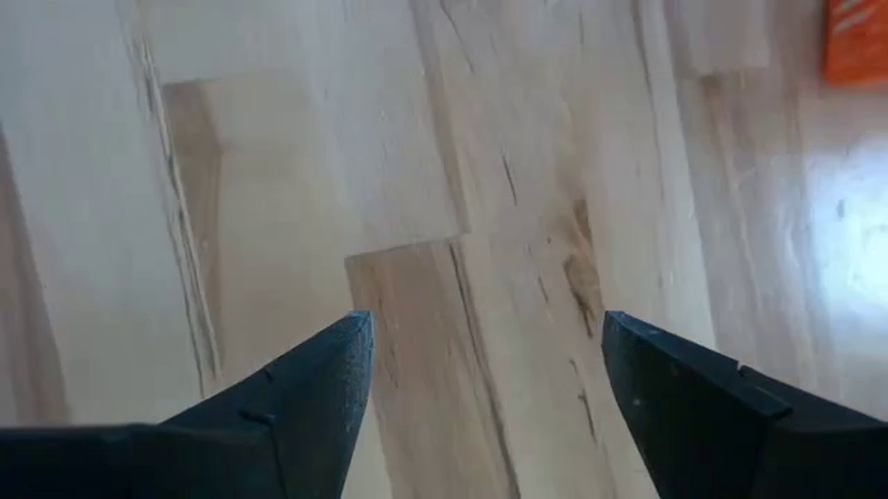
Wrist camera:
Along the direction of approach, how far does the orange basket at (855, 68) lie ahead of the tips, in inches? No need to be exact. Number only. 3
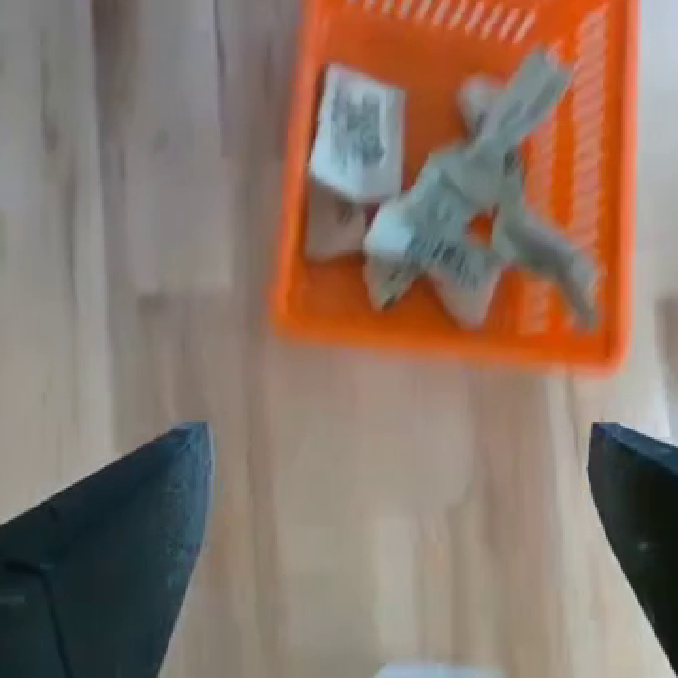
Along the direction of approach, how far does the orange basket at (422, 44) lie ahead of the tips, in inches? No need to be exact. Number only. 7
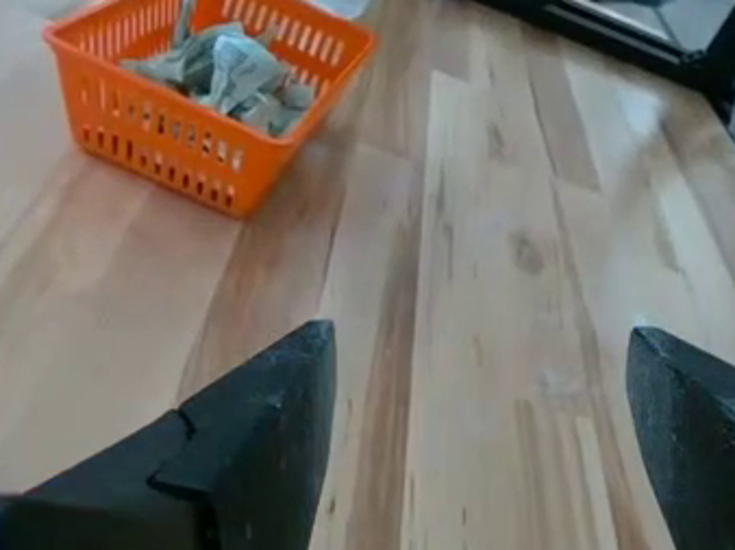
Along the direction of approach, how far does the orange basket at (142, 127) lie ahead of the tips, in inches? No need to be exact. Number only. 8
